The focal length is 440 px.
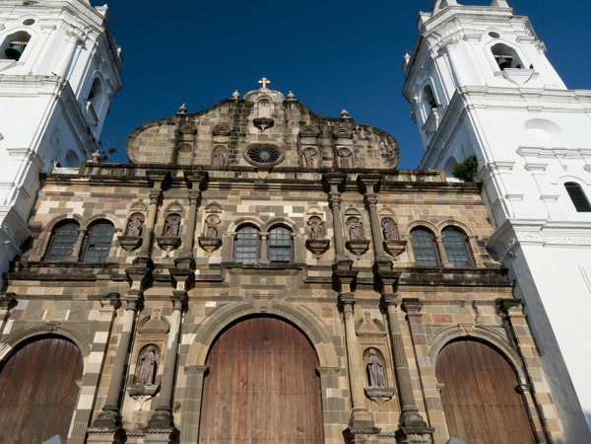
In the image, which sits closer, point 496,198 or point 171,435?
point 171,435

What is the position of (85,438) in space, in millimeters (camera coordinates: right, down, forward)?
(-4653, 4785, 9530)

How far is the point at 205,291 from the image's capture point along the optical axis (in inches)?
471

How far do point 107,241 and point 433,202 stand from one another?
1021cm

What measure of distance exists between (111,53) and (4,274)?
42.4ft

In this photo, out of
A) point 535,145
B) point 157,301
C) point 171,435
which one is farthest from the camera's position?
point 535,145

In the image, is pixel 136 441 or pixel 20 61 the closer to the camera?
pixel 136 441

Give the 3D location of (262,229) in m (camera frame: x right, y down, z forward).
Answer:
(-1.01, 0.22, 13.35)

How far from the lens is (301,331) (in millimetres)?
11736

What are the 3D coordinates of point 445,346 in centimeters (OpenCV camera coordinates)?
(392, 327, 1188)

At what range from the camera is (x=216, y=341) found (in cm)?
1145

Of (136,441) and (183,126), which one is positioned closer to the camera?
(136,441)

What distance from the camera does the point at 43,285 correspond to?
11.6m

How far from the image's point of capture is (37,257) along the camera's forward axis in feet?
40.0

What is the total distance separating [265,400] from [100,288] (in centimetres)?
530

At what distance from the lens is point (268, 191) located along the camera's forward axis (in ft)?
46.5

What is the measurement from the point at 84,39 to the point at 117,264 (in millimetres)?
11421

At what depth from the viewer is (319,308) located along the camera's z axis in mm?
11994

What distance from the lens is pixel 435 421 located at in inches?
412

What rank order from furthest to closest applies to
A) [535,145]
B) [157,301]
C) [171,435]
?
[535,145] > [157,301] > [171,435]

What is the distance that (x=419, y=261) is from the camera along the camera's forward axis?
1341 cm

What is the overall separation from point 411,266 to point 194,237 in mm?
6344

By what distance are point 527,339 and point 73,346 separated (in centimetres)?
1169
